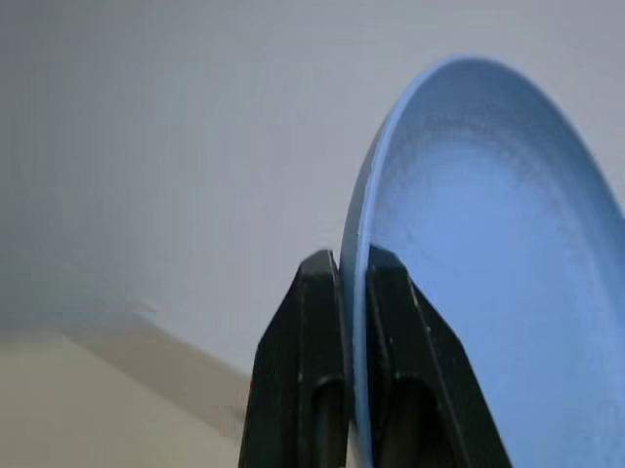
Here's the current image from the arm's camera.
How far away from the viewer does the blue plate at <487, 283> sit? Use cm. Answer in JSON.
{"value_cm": 14.8}
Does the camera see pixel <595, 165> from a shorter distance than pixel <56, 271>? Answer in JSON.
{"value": true}
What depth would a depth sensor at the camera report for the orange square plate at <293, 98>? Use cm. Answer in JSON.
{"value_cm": null}
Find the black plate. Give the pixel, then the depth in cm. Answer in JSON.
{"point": null, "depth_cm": null}
